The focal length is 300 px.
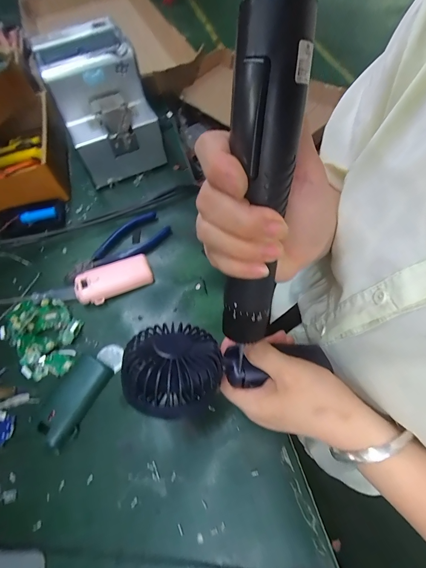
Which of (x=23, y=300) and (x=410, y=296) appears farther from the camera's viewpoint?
(x=23, y=300)

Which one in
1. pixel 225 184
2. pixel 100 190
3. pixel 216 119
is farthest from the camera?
pixel 216 119

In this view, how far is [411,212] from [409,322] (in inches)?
3.12

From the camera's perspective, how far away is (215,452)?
297 millimetres

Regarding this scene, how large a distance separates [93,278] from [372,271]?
0.307 meters

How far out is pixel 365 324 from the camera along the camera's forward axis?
249 mm

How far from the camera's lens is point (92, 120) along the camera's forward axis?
435 millimetres

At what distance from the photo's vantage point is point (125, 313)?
1.229 ft

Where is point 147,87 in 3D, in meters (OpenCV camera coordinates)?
(-0.115, -0.347, 0.535)

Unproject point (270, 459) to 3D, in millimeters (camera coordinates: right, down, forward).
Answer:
(55, 168, 291)

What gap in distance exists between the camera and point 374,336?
241mm

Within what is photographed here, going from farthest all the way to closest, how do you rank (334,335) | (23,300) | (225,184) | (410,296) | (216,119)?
(216,119), (23,300), (334,335), (410,296), (225,184)

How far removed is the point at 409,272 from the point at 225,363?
16.2cm

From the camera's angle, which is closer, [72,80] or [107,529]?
[107,529]

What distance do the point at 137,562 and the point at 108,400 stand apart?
0.139 m

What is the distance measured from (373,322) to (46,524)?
33.9 centimetres

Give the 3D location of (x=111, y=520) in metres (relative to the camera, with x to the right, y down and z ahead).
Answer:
(-0.091, 0.213, 0.274)

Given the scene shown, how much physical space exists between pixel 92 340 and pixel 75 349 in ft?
0.070

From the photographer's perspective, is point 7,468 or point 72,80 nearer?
point 7,468

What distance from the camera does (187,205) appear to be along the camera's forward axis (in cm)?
45.0

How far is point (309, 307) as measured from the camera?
0.335 meters

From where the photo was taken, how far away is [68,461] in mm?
300

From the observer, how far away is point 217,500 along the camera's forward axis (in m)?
0.277
